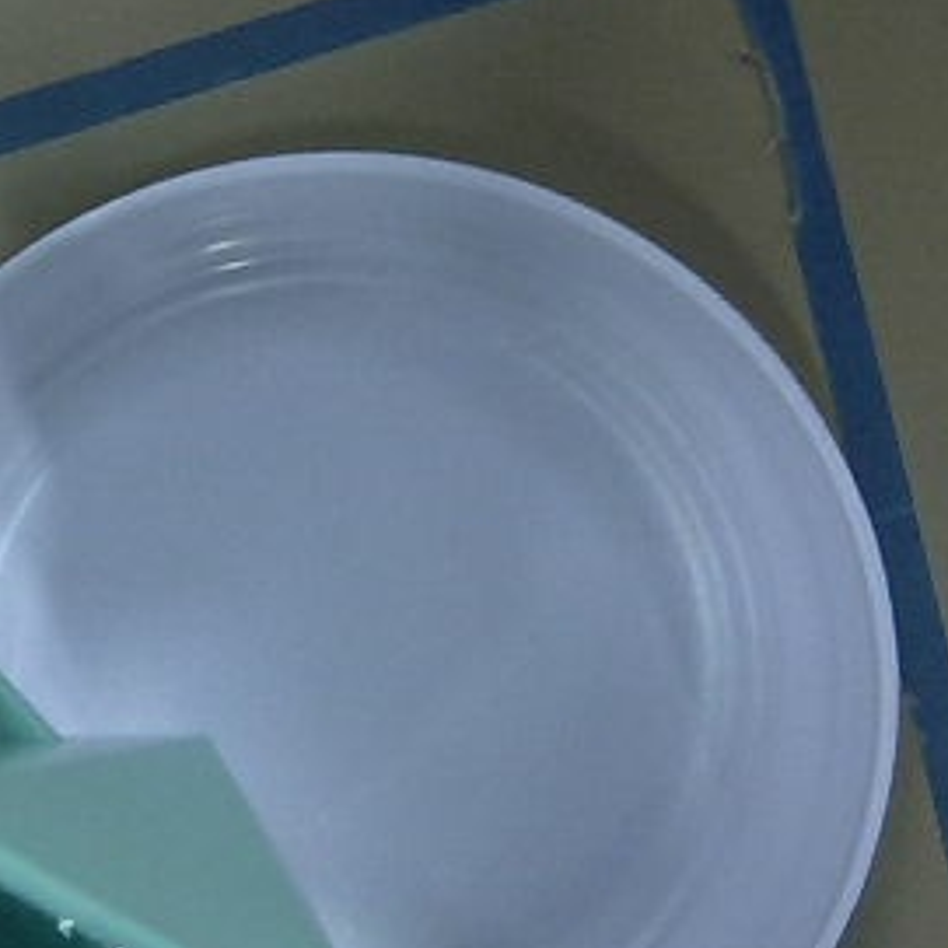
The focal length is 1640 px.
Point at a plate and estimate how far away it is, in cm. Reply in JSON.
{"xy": [365, 470], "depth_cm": 31.1}
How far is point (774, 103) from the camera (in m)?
0.299
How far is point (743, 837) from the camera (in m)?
0.312
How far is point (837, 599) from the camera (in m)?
0.299
